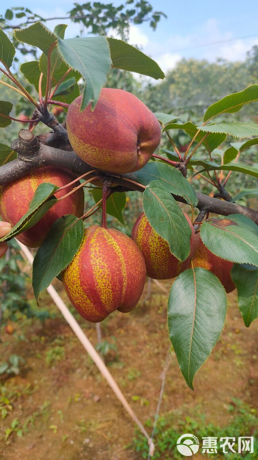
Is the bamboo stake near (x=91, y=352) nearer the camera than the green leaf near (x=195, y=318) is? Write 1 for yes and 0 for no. 0
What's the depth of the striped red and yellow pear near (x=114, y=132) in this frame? 32.1 cm
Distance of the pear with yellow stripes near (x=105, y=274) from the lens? 33.2 cm
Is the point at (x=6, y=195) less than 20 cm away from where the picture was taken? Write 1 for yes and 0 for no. 0
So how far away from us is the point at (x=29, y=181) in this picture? 36.0 cm
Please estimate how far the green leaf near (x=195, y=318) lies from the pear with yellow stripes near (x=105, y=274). 8.6 cm
